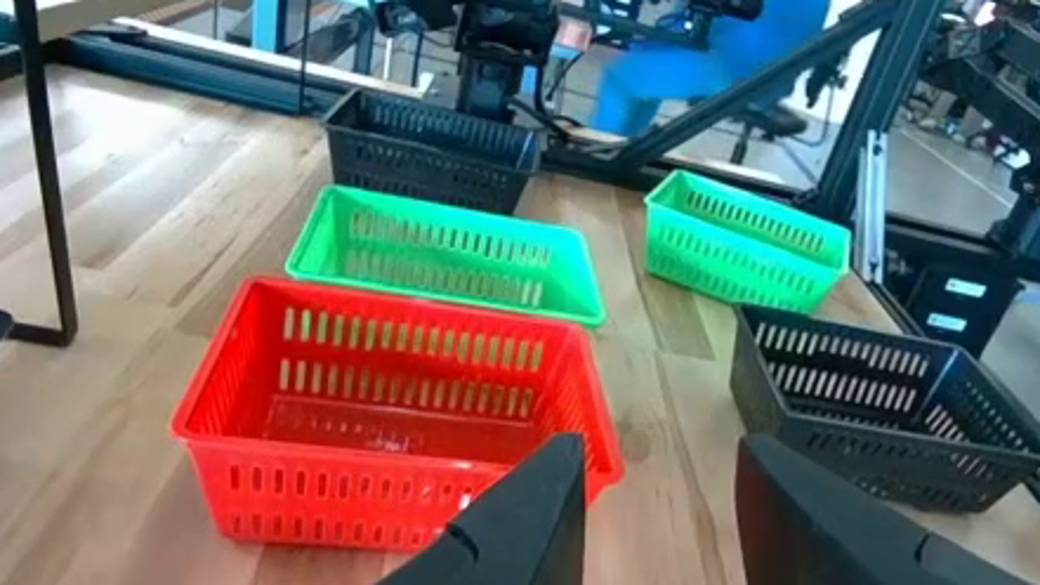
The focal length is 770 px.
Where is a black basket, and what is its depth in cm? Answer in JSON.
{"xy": [885, 404], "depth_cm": 48.8}
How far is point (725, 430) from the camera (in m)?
0.436
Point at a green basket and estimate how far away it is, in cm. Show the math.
Pixel: (736, 246)
Endpoints: (650, 217), (838, 280)
Span in the image = sqrt((838 - 650)^2 + (280 - 217)^2) = 198 px
Actual span ≈ 14.3 cm
Distance from the camera = focal length * actual span / span in the image = 770 * 14.3 / 198 = 55.6 cm
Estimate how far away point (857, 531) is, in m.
0.075
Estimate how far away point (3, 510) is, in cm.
26.9
